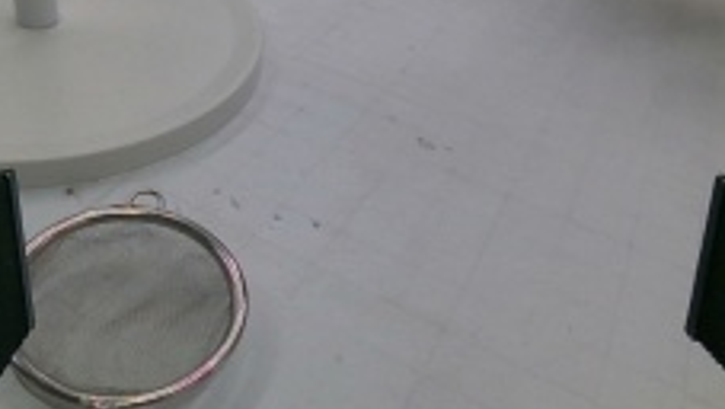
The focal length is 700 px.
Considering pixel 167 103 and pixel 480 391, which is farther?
pixel 167 103

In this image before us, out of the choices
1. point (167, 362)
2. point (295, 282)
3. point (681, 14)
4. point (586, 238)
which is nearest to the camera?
point (167, 362)

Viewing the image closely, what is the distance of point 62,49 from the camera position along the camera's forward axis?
29.1cm

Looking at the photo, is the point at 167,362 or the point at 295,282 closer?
the point at 167,362

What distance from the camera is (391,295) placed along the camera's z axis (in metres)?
0.23

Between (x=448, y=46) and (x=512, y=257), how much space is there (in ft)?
0.52

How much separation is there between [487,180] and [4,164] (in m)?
0.19

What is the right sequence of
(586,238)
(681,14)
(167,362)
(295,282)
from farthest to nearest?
1. (681,14)
2. (586,238)
3. (295,282)
4. (167,362)

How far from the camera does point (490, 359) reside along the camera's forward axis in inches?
8.78

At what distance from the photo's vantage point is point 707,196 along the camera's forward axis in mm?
311

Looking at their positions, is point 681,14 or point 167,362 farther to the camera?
point 681,14

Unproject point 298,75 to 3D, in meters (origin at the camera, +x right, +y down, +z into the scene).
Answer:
(-0.031, -0.062, 0.330)

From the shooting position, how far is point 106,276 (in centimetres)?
21.7

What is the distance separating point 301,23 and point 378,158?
11.8 cm

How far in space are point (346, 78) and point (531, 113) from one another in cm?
9.0

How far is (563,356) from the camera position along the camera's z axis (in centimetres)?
23.0

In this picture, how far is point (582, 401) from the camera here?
0.22 metres

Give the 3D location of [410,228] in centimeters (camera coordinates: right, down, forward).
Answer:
(1.7, 0.9, 26.2)

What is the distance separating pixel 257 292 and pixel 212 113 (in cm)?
9.0

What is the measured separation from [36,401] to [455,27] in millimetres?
302

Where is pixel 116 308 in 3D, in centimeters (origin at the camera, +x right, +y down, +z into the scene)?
(-7.6, 3.2, 20.9)

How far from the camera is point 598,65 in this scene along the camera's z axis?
392mm

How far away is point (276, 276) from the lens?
0.23 m
